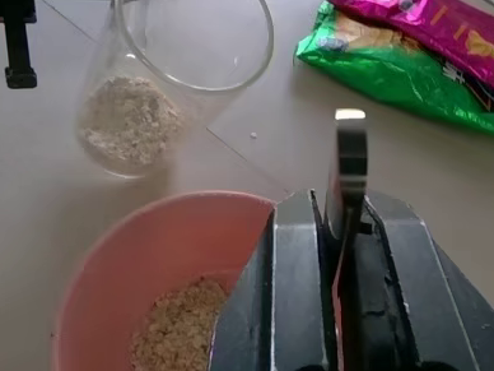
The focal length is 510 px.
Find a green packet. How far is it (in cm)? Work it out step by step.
Position in the image: (382, 63)
Opposite edges: (412, 111), (440, 56)
Apparent span = sqrt((440 - 412)^2 + (111 - 56)^2) = 62 px
Actual span ≈ 5.2 cm
Distance from the camera = focal length * actual span / apparent span = 510 * 5.2 / 62 = 42.8 cm
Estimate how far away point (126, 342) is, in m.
0.22
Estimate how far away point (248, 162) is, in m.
0.33
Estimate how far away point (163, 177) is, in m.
0.30
